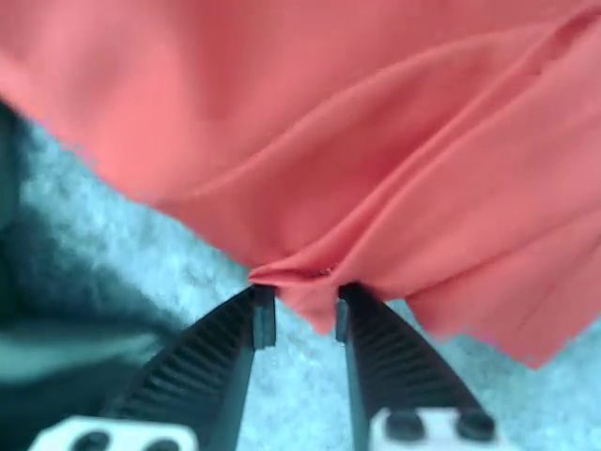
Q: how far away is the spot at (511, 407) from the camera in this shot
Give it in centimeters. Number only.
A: 15
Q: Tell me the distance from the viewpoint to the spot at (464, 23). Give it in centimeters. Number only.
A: 9
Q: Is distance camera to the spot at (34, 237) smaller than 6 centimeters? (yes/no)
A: no
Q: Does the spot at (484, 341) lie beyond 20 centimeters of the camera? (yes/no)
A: no
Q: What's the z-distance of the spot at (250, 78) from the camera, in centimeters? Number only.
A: 10
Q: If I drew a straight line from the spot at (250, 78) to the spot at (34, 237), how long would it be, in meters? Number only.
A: 0.07
